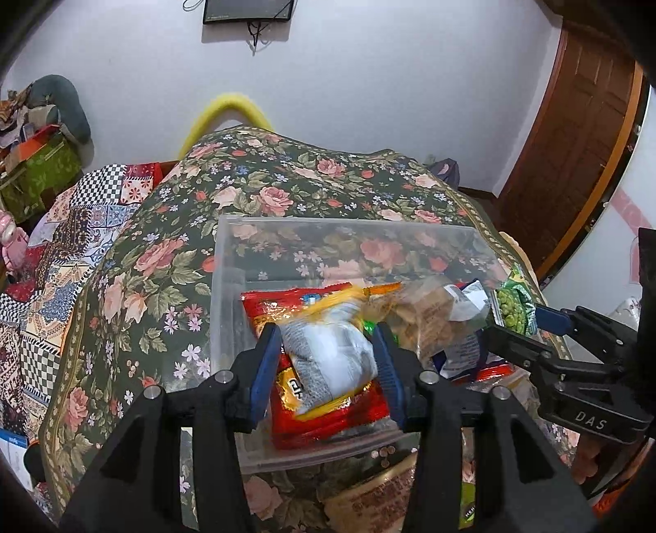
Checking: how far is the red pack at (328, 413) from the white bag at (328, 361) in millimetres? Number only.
47

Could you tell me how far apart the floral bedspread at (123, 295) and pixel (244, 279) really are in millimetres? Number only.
139

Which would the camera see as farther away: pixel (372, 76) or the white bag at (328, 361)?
pixel (372, 76)

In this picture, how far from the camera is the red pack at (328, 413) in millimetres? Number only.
144

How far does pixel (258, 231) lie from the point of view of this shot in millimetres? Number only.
181

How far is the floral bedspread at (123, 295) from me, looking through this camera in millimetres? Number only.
194

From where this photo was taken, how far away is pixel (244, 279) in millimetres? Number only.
219

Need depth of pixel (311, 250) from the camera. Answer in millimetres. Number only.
217

